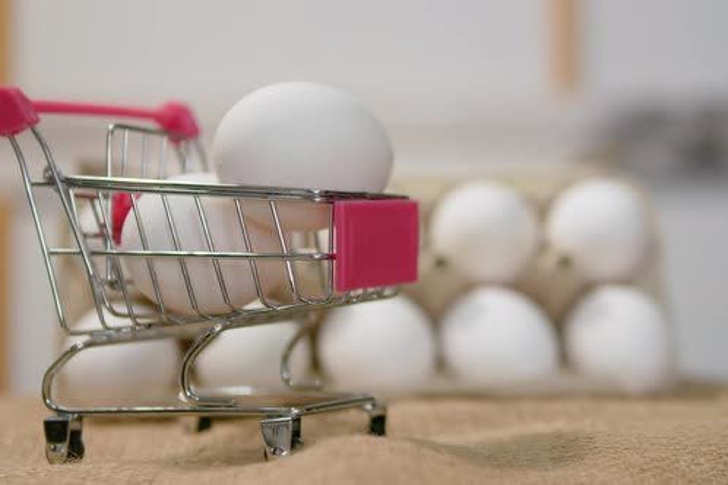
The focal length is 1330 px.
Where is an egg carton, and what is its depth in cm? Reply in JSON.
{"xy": [531, 282], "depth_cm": 56.7}
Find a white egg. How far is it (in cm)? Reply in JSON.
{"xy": [301, 148], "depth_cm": 38.1}
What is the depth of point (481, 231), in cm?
53.7
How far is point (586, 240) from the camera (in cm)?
54.7
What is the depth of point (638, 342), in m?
0.538
